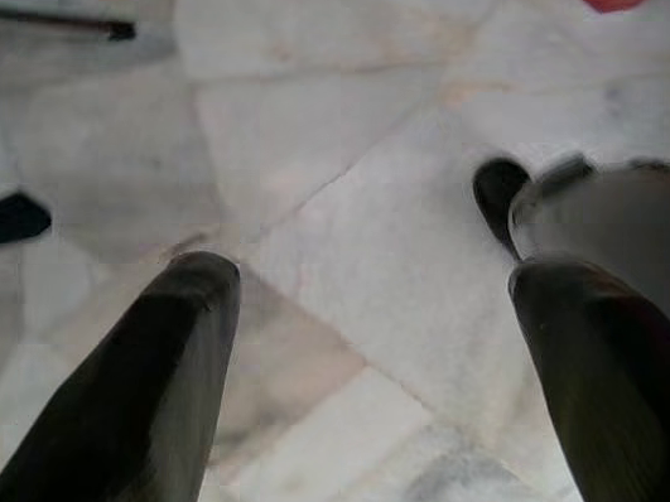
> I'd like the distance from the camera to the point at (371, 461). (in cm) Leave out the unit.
70.3
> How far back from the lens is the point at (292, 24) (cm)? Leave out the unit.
64.6
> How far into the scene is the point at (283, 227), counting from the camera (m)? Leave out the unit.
0.686
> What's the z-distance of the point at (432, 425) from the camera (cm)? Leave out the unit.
67.6
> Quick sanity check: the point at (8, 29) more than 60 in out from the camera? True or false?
False.
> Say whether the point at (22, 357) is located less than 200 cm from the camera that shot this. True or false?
True.
